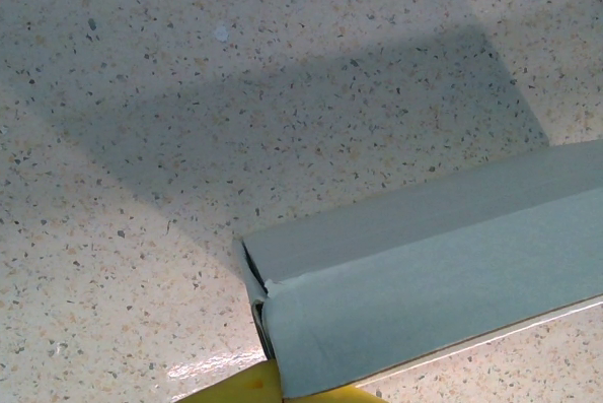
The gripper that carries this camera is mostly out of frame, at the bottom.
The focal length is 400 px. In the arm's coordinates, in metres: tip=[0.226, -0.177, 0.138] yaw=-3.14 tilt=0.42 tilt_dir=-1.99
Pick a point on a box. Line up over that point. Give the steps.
Box: pixel (376, 283)
Spot straight below the gripper: (243, 283)
Error right in the image ≈ 0.022 m
Error up in the image ≈ 0.025 m
Image right, in the arm's axes = (cos(yaw), sin(yaw)) = (cos(-3.14), sin(-3.14)) = (-1.000, -0.002)
Image up, in the arm's axes = (-sin(yaw), cos(yaw)) = (0.002, -1.000)
Move = error right × image right + error up × image up = 0.022 × (-1.000, -0.002) + 0.025 × (0.002, -1.000) = (-0.022, -0.025) m
Target = tip + move = (0.226, -0.177) + (-0.022, -0.025) = (0.204, -0.202) m
Distance to move = √((-0.022)² + (-0.025)²) = 0.033 m
Lined up before moving (within 0.02 m)? 0.033 ≥ 0.02, so no
